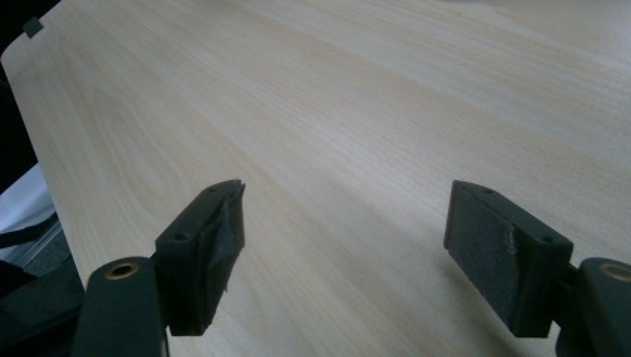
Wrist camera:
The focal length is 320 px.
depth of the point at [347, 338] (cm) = 12
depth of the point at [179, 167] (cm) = 19
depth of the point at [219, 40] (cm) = 23
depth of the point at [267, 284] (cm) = 14
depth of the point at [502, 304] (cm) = 7
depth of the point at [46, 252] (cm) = 103
